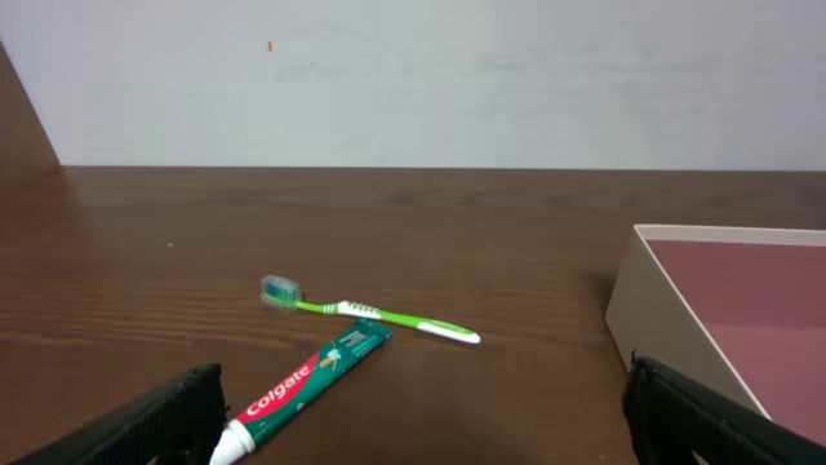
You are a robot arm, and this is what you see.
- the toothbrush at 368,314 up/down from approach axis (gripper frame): Down: 14.0 centimeters
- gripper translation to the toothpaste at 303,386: Left: 7.3 centimeters, down: 13.8 centimeters, forward: 13.1 centimeters
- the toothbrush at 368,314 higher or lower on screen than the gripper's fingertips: Higher
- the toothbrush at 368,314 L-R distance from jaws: Left: 3.9 centimeters
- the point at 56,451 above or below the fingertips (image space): Below
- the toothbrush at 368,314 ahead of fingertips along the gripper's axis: 21.0 centimeters
